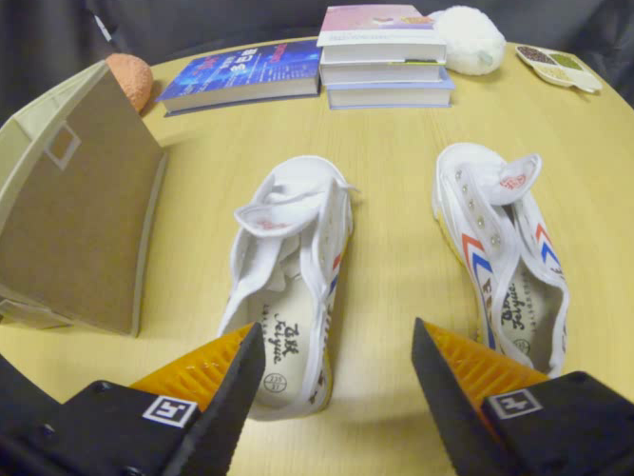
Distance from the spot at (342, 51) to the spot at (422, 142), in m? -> 0.161 meters
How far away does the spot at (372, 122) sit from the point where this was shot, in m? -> 0.349 meters or so.
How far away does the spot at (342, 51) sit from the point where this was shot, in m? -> I'd say 0.311 meters.
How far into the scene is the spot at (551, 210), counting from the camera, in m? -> Approximately 0.256 meters.
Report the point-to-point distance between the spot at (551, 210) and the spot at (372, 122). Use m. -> Straight line: 0.240 meters.
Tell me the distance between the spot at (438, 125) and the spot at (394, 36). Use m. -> ~0.145 meters
